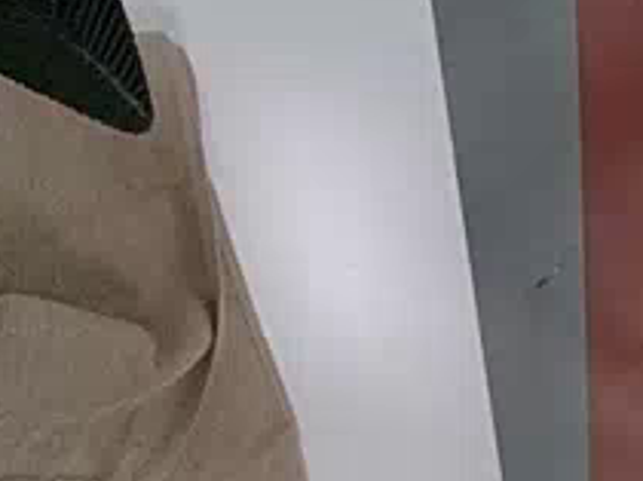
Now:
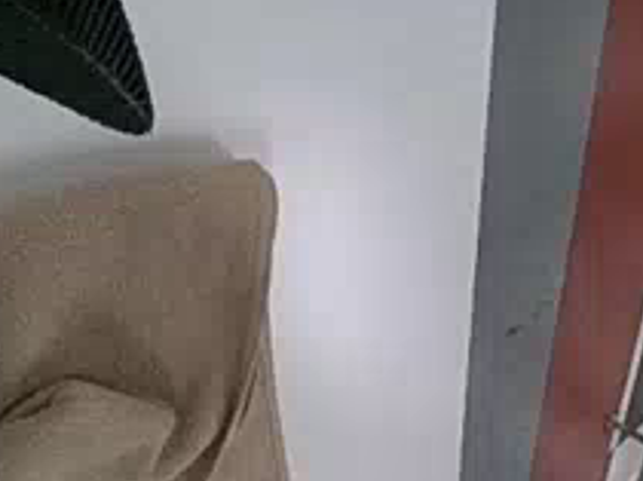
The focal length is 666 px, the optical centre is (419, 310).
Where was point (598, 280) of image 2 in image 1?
[620, 218]
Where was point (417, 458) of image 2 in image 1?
[438, 380]
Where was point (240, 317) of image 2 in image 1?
[185, 215]
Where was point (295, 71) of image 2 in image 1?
out of view
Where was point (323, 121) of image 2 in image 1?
out of view
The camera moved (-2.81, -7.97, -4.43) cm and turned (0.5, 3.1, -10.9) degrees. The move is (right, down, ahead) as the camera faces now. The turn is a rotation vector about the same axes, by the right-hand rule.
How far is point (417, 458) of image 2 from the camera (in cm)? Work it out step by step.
Match in image 1: (438, 380)
Lens distortion: small
With the camera's turn undone = (438, 380) rotated by (-0.5, -3.1, 10.9) degrees = (388, 385)
Shift in y = 385 − 458 = -73 px
Pixels from centre = 385 − 310 = 75 px
Depth = (focal length × move down − pixels from centre × move ahead) / shift = (666 × (-7.97) − 75 × (-4.43)) / (-73) = (-5308.02 − (-332.25)) / (-73) = -4975.77 / (-73) = 68.2 cm
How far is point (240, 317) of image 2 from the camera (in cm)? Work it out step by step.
Match in image 1: (185, 215)
Lens distortion: small
With the camera's turn undone = (185, 215) rotated by (-0.5, -3.1, 10.9) degrees = (167, 172)
Shift in y = 172 − 317 = -145 px
Pixels from centre = 172 − 310 = -138 px
Depth = (focal length × move down − pixels from centre × move ahead) / shift = (666 × (-7.97) − (-138) × (-4.43)) / (-145) = (-5308.02 − 611.34) / (-145) = -5919.36 / (-145) = 40.8 cm
